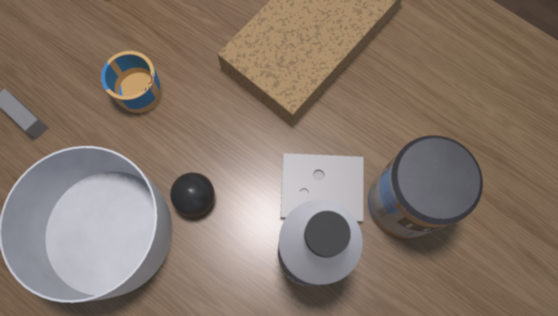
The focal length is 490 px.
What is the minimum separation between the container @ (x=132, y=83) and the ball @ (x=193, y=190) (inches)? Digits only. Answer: 3
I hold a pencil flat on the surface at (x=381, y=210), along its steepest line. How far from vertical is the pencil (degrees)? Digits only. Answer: 0
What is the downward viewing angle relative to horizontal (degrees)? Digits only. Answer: 75
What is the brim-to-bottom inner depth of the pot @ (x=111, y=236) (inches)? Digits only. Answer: 3
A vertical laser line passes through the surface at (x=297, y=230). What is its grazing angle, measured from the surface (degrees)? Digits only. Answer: 29
